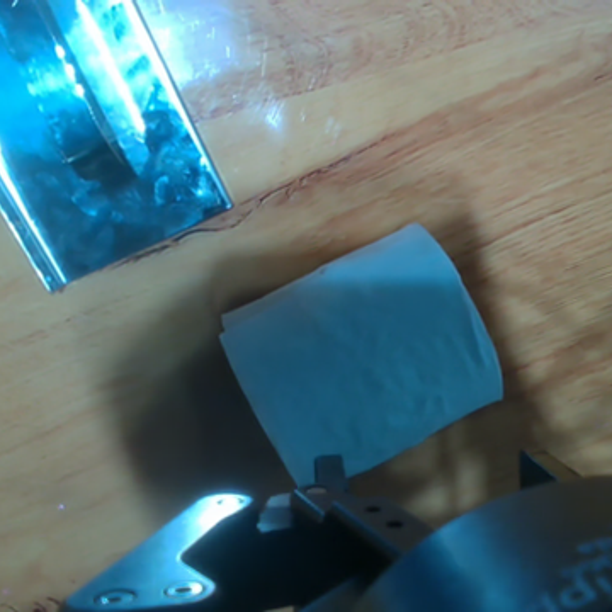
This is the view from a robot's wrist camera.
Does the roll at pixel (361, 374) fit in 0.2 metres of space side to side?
yes
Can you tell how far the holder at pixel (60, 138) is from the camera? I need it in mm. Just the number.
375
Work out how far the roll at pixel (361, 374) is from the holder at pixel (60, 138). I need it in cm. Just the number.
18.6
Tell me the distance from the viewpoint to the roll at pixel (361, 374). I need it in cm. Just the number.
33.6
